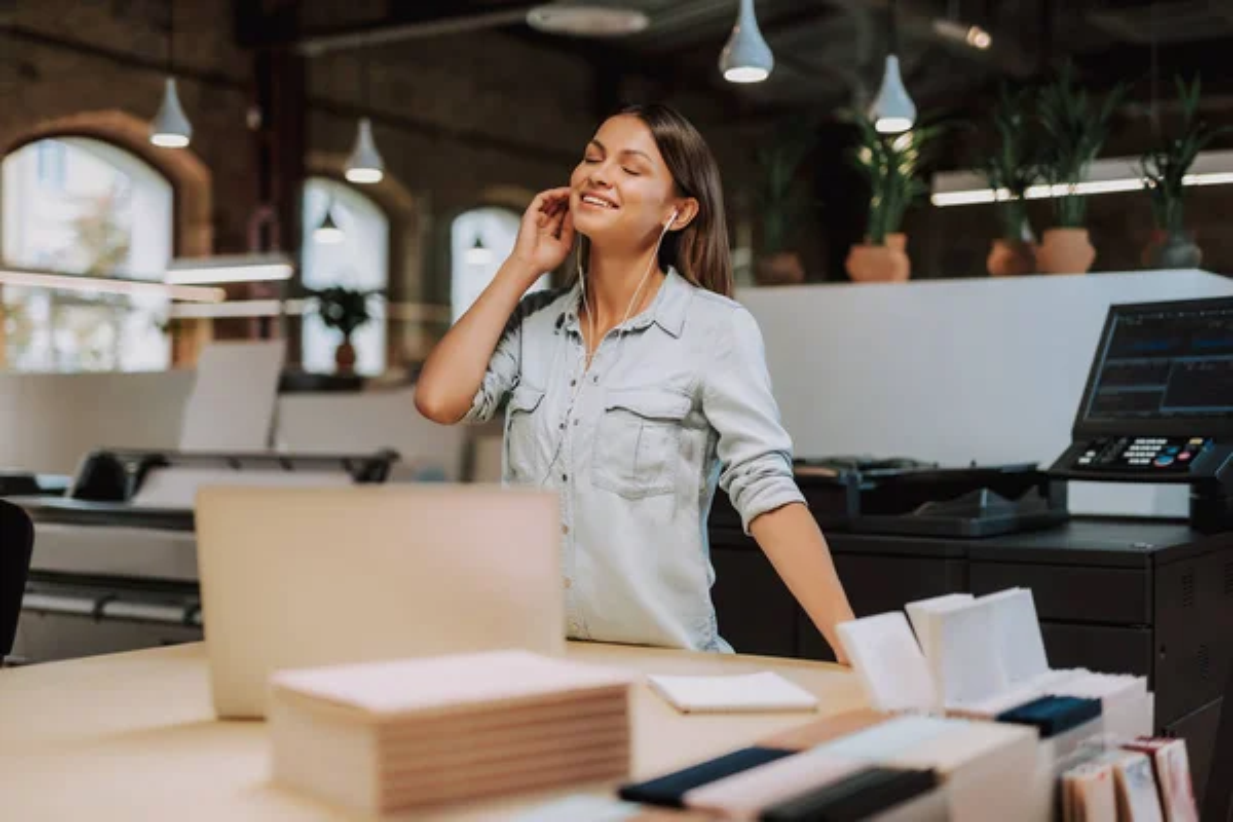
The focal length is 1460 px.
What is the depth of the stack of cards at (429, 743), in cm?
108.3
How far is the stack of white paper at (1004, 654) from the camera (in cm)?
137.6
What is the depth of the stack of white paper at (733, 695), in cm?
148.3
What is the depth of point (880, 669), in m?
1.333
